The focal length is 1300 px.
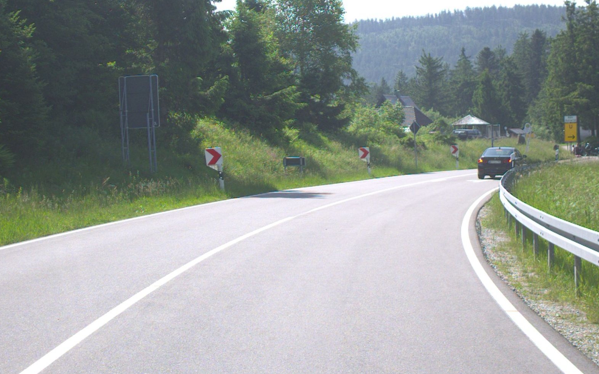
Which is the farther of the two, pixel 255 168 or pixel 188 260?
pixel 255 168

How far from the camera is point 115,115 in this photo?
1740 inches

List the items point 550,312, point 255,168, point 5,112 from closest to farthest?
point 550,312, point 5,112, point 255,168

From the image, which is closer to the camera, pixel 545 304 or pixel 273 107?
pixel 545 304

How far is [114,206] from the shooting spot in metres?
28.2

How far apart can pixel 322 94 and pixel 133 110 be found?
123 feet

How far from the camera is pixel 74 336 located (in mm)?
10346

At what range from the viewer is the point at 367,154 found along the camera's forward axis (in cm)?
6985

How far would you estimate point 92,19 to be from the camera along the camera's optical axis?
1630 inches

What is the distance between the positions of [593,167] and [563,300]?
40.8 meters

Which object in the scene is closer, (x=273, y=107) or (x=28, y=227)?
(x=28, y=227)

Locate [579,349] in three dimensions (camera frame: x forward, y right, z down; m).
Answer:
(10.30, 2.20, 1.27)

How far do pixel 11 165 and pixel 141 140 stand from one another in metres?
10.3

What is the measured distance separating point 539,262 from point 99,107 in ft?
96.6

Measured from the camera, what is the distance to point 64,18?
144ft

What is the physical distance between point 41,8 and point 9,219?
19232 millimetres

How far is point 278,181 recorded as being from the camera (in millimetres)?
45728

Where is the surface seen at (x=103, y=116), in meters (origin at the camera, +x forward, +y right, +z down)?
(44.05, -6.65, -2.37)

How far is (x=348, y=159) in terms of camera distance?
65.8m

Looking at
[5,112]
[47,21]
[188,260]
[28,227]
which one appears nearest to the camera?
[188,260]

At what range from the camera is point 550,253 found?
57.9ft

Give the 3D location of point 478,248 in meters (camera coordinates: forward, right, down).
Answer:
(20.04, 2.75, 0.94)

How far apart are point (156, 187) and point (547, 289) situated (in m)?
24.3
